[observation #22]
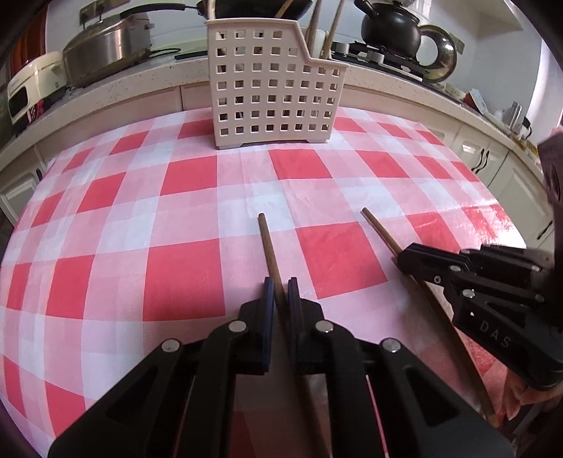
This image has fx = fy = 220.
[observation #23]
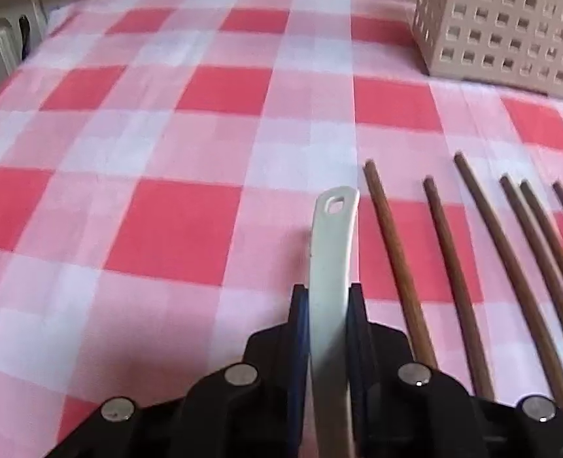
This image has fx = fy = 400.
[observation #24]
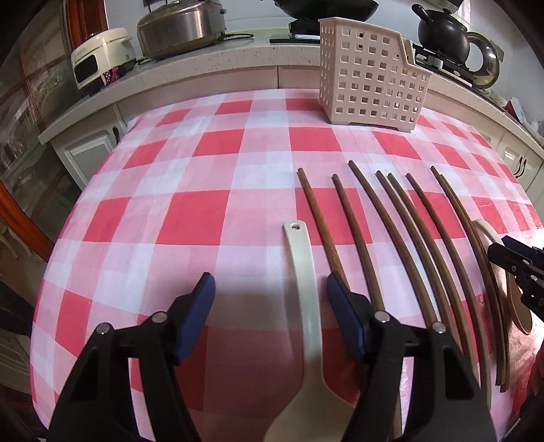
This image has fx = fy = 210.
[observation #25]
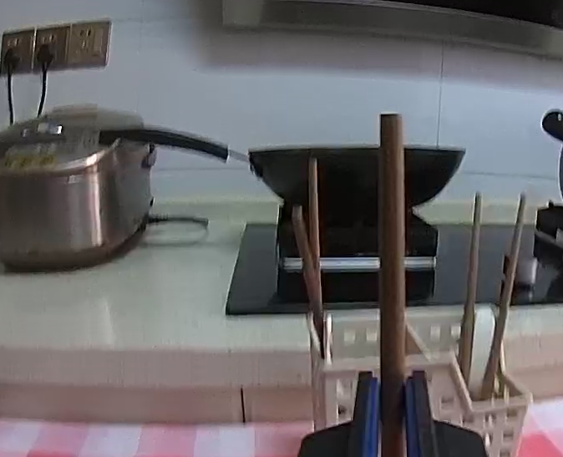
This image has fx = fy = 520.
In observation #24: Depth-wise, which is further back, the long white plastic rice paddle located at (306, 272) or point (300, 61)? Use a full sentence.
Of the long white plastic rice paddle located at (306, 272) and point (300, 61), the one farther from the camera is point (300, 61).
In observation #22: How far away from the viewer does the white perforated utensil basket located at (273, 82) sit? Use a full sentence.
Relative to the camera, the white perforated utensil basket located at (273, 82) sits at a depth of 18.0 cm.
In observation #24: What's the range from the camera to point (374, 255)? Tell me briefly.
Point (374, 255) appears at a camera distance of 13.5 cm.
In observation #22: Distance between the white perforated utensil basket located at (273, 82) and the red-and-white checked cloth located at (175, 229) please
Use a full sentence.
distance from the white perforated utensil basket located at (273, 82) to the red-and-white checked cloth located at (175, 229) is roughly 16.6 cm
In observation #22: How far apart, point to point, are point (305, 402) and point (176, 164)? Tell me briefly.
Point (305, 402) and point (176, 164) are 23.7 cm apart.
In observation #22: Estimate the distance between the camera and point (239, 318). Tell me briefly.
The camera is separated from point (239, 318) by 9.1 cm.
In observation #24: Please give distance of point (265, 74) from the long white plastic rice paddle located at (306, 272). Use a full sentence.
Point (265, 74) and the long white plastic rice paddle located at (306, 272) sit about 36.3 cm from each other.
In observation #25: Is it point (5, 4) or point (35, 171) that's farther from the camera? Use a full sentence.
Between point (5, 4) and point (35, 171), the one lying at greater depth is point (5, 4).
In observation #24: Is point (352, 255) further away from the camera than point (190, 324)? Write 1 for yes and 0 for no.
1
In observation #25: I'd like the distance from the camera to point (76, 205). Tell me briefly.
Point (76, 205) has a depth from the camera of 64.7 cm.
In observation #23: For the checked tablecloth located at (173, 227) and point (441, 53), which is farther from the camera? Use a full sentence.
Between the checked tablecloth located at (173, 227) and point (441, 53), the more distant from the lens is point (441, 53).
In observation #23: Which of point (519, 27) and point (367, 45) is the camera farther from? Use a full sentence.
From the camera's viewpoint, the farther of point (519, 27) and point (367, 45) is point (367, 45).
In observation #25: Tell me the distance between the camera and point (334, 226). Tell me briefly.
From the lens, point (334, 226) is about 68.4 cm away.
